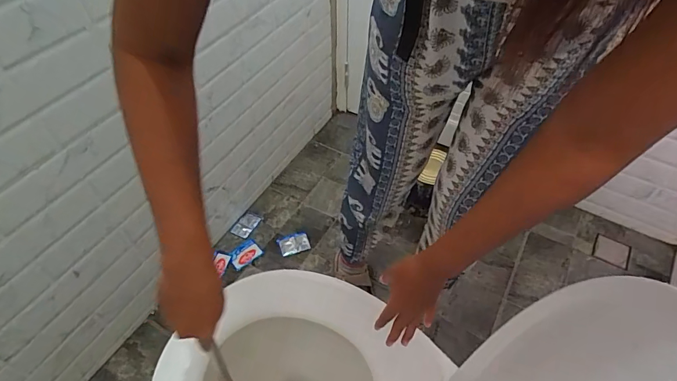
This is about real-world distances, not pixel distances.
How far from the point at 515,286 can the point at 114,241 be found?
1.011 metres

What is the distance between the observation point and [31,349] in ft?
2.512

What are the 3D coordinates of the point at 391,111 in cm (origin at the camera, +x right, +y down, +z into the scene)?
(8.0, -11.9, 60.9)

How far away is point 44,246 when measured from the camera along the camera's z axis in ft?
2.348

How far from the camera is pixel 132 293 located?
3.142 feet

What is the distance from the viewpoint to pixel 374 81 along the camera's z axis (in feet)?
1.999

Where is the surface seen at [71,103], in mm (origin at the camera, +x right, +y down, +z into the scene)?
(-431, -140, 651)

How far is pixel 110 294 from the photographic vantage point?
2.943ft

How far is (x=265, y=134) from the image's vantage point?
3.962ft

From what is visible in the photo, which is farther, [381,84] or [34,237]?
[34,237]

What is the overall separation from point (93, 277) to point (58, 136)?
0.320 metres

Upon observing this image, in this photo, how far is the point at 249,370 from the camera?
67.8 cm

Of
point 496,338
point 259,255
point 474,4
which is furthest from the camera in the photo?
point 259,255

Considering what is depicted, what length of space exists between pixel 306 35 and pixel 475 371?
39.03 inches

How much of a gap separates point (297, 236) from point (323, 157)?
0.333 m

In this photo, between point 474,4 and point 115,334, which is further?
point 115,334

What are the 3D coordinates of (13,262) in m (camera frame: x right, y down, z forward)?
(-0.542, 0.120, 0.673)

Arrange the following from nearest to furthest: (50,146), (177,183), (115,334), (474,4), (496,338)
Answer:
(177,183) → (474,4) → (496,338) → (50,146) → (115,334)

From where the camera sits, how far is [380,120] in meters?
0.631

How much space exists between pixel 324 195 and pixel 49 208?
0.775 m

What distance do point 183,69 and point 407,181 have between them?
43.9 cm

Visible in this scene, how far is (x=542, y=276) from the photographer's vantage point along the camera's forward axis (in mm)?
1144

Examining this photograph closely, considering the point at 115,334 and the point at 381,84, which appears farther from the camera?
the point at 115,334
